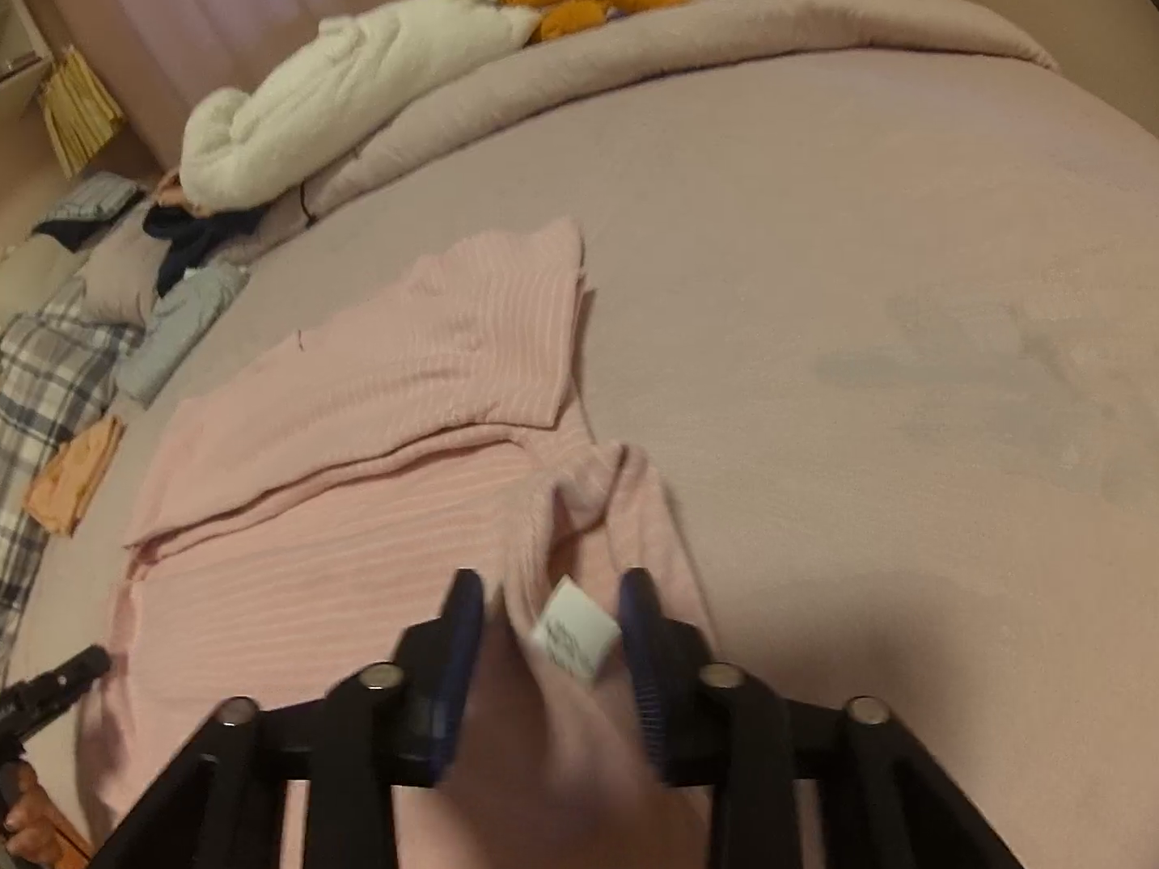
- Verify: width of the white care label near column 573, row 633 > 4.4 cm?
Options: Yes | No
- No
- depth check: the white plush near column 249, row 147 vs the white care label near column 573, row 633, which is farther
Options: the white plush | the white care label
- the white plush
- Checking: how far is the grey garment near column 191, row 308 from my camera right now?
Options: 93 cm | 49 cm
- 49 cm
